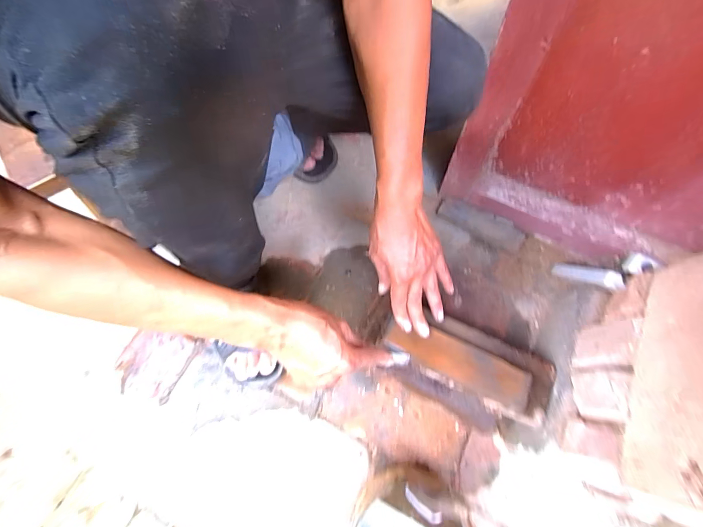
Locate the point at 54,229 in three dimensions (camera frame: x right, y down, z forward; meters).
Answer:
(-0.242, -0.028, 0.280)

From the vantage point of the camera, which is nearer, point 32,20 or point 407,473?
point 32,20

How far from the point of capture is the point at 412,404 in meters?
0.550

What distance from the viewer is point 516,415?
46.0 centimetres

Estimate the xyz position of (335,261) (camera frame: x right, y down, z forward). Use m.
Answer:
(-0.031, -0.005, 0.656)

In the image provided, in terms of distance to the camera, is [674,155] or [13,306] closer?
[674,155]

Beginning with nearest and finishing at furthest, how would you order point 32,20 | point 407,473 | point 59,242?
1. point 32,20
2. point 59,242
3. point 407,473

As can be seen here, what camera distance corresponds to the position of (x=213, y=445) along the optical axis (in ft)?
1.796

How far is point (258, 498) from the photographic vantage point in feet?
1.725

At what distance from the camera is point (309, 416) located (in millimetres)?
556

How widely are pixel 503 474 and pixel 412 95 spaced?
546 millimetres

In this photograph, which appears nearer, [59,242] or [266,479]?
[59,242]

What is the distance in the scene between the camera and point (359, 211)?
0.696 metres

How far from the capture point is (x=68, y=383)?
0.588 metres

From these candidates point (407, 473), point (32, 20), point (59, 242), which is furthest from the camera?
point (407, 473)

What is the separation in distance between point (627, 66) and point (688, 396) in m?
0.377

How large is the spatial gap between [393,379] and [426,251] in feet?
0.813

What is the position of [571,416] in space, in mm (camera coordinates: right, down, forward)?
(274, 189, 422)

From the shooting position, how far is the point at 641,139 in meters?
0.466

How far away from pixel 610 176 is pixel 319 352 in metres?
0.540

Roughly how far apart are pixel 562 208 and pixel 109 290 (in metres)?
0.686

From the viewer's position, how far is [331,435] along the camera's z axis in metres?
0.546

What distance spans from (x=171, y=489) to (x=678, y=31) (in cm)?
88.2
